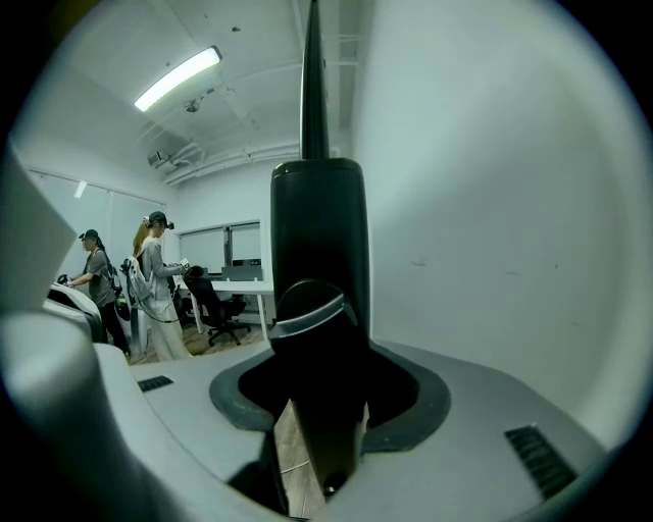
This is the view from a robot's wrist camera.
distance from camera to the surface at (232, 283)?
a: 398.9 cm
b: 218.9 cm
b

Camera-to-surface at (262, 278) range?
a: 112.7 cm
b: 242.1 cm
b

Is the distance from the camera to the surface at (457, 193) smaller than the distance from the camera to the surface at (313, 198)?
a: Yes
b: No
b

